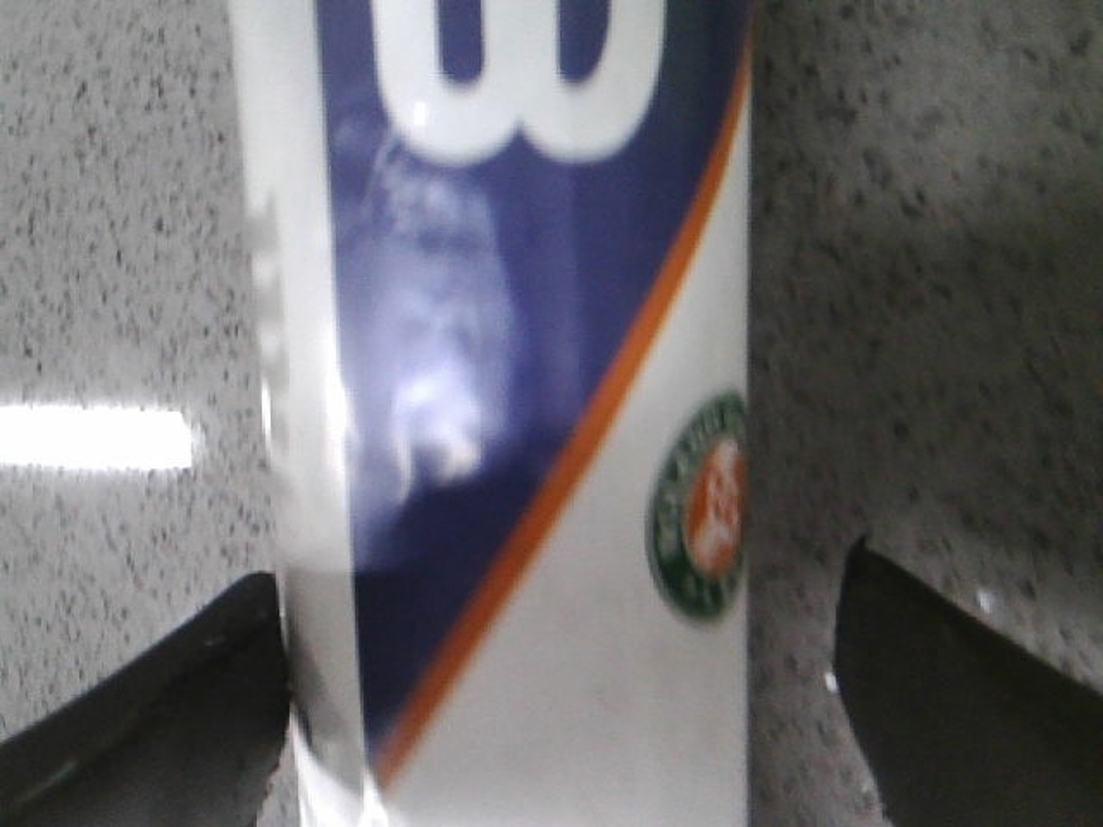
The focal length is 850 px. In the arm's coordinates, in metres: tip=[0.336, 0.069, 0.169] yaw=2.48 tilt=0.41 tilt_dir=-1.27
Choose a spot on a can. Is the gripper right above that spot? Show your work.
Can: at (495, 188)
Going straight down, the gripper lands at: (567, 626)
Error right in the image ≈ 0.004 m
Error up in the image ≈ 0.056 m
Image right, in the arm's axes = (cos(yaw), sin(yaw)) = (cos(2.48), sin(2.48)) = (-0.789, 0.614)
Image up, in the arm's axes = (-sin(yaw), cos(yaw)) = (-0.614, -0.789)
Move = error right × image right + error up × image up = 0.004 × (-0.789, 0.614) + 0.056 × (-0.614, -0.789) = (-0.038, -0.042) m
Target = tip + move = (0.336, 0.069) + (-0.038, -0.042) = (0.298, 0.027) m
Distance to move = √((-0.038)² + (-0.042)²) = 0.057 m
Lined up (within 0.02 m)? 0.057 ≥ 0.02, so no
